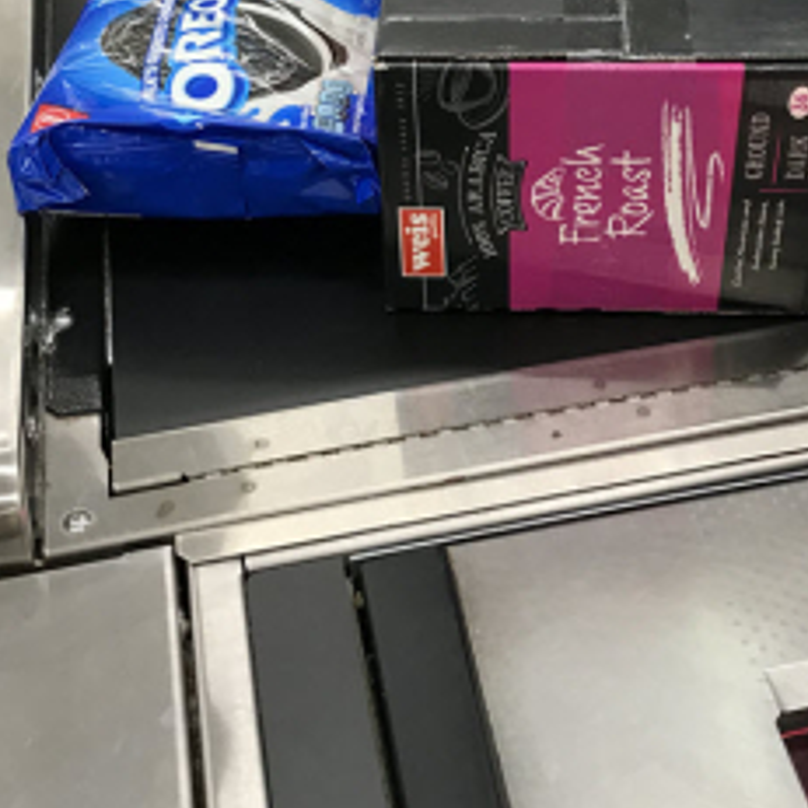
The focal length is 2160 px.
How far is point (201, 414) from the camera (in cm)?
100.0
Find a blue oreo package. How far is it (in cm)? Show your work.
Position in the image: (211, 99)
Opposite edges: (12, 145), (372, 64)
Span in the image = sqrt((372 - 12)^2 + (145 - 64)^2) = 369 px
Actual span: about 17.8 cm
Distance = focal length * actual span / span in the image = 2160 * 17.8 / 369 = 104.2 cm
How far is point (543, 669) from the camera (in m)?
0.897
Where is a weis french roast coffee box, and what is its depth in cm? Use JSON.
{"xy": [624, 78], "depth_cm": 94.9}
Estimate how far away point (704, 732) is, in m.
0.878
